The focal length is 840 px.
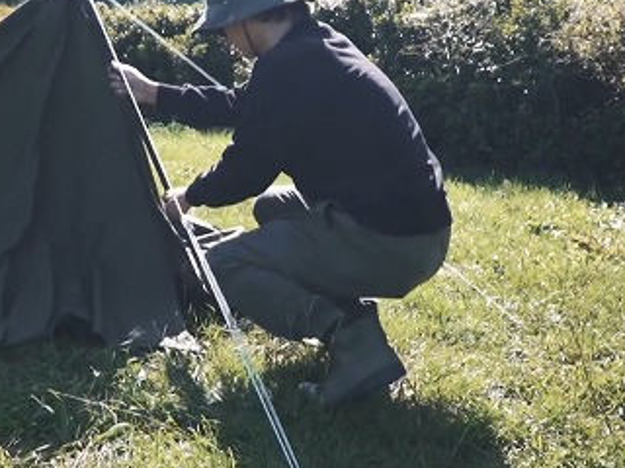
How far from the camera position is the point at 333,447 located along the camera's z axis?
318cm

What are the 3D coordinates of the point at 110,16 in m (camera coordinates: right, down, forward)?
(-3.79, -4.10, 15.50)

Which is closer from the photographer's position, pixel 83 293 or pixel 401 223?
pixel 401 223

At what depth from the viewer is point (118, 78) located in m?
4.18

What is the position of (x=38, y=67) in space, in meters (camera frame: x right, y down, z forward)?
(-1.43, -0.87, 4.26)

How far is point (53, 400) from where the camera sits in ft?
11.2

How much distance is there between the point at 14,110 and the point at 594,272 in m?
3.59

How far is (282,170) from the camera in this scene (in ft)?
11.8

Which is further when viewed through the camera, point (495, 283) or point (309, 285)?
point (495, 283)

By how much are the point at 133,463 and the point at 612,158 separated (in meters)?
6.49

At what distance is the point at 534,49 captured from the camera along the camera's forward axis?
886 centimetres

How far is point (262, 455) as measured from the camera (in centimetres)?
309

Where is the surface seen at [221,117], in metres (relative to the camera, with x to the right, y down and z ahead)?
(-0.46, -0.59, 4.26)

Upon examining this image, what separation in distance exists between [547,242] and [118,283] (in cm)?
331

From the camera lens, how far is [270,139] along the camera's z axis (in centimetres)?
342

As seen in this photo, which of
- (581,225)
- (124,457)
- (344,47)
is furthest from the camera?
(581,225)

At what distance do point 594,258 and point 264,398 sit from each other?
3337 millimetres

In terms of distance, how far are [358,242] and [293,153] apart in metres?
0.47

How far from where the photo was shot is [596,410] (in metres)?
3.67

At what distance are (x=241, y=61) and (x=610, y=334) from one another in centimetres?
881

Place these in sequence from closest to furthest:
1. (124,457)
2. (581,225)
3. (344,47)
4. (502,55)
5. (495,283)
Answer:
(124,457) < (344,47) < (495,283) < (581,225) < (502,55)

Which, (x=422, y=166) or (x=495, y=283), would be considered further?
(x=495, y=283)

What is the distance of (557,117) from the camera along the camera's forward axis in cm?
856
